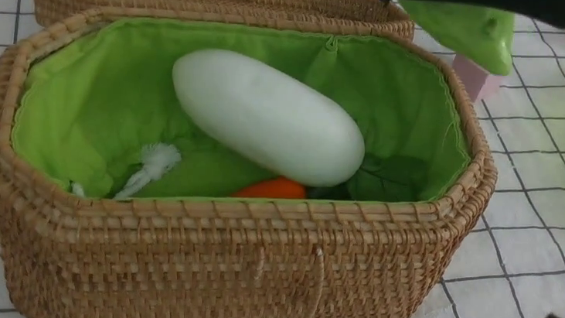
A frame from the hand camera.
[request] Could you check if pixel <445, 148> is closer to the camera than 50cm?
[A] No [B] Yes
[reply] [B]
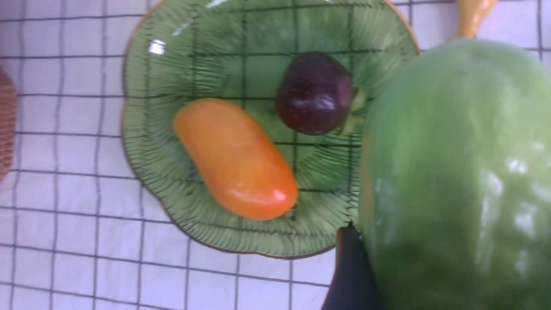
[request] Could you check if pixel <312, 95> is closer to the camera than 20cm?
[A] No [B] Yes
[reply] [A]
